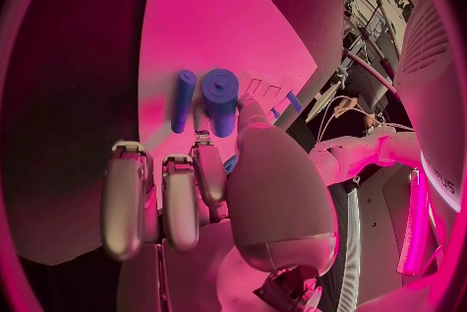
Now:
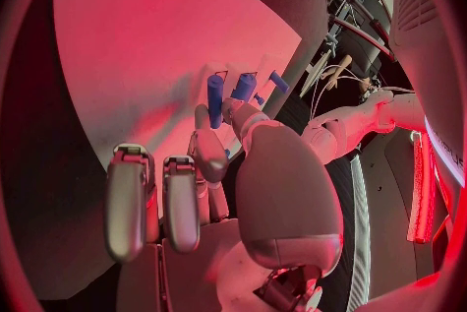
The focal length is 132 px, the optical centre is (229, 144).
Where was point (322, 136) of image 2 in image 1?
[327, 159]
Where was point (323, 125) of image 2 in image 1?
[329, 149]
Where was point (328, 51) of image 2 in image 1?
[338, 82]
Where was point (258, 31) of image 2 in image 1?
[286, 53]
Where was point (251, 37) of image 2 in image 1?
[280, 57]
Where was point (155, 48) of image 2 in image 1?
[216, 43]
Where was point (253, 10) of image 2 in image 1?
[286, 35]
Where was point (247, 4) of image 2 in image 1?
[283, 29]
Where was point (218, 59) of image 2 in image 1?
[254, 68]
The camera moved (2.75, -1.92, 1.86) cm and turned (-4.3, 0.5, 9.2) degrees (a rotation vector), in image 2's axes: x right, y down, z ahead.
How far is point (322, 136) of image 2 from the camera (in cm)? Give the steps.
Match in image 1: (327, 159)
Lens distortion: too large to triangulate
Depth ≈ 30.8 cm
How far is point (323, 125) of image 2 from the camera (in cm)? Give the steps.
Match in image 1: (329, 149)
Lens distortion: too large to triangulate
Depth ≈ 33.3 cm
